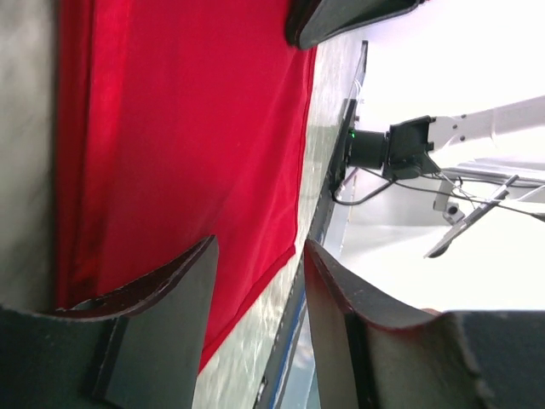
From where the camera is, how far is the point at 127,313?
2.63 inches

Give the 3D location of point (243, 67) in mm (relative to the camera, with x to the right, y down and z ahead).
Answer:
(-13, -65, 157)

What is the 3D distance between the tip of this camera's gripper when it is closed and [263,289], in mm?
101

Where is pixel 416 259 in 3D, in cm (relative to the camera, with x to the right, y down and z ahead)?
(52.1, 18.9, 118.8)

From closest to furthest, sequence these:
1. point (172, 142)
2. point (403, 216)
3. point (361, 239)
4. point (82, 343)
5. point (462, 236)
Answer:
point (82, 343) < point (172, 142) < point (462, 236) < point (403, 216) < point (361, 239)

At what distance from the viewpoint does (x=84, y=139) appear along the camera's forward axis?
77mm

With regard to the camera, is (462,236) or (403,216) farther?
(403,216)

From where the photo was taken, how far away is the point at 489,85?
0.697 meters

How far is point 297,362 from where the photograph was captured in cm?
46.9

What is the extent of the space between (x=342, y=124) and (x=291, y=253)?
32.1 centimetres

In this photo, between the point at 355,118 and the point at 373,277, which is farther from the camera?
the point at 373,277

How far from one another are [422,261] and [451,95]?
0.627 m

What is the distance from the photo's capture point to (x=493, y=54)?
648 millimetres

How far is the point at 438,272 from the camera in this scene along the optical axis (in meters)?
1.146

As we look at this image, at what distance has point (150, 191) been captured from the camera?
0.353 ft

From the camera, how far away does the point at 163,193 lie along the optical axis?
0.115 meters

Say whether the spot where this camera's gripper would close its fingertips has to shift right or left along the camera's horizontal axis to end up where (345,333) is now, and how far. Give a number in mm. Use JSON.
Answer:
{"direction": "right", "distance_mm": 21}

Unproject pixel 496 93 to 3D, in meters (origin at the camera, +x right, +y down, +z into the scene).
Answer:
(0.482, -0.242, 0.705)

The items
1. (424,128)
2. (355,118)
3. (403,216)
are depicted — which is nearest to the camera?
(424,128)

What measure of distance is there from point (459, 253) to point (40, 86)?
121.3 centimetres

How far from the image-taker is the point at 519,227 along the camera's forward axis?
918mm

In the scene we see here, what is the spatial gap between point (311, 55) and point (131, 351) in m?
0.252

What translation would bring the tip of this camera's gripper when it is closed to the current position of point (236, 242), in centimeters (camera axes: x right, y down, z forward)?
(-1.3, 0.2, 3.6)

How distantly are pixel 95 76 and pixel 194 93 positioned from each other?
0.049 meters

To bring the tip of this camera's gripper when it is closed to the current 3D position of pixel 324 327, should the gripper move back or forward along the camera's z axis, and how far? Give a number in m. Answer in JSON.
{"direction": "back", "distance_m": 0.058}

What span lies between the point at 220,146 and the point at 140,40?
0.063 metres

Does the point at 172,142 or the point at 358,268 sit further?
the point at 358,268
